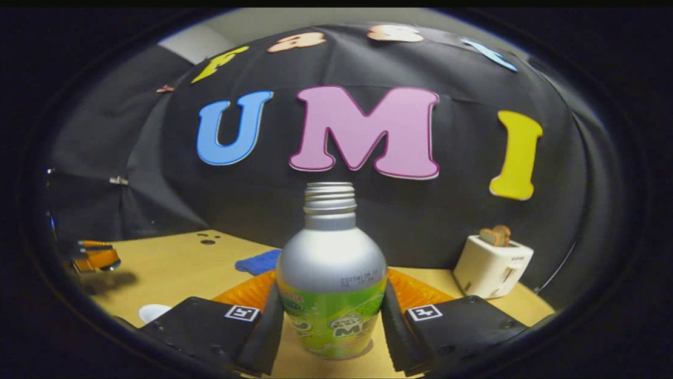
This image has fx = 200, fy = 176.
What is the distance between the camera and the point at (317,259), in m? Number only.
0.092
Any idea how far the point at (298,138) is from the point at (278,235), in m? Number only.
0.343
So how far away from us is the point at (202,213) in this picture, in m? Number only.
0.591
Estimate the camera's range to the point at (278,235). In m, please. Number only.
0.576
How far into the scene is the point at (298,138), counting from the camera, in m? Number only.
0.531
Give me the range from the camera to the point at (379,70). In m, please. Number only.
0.474
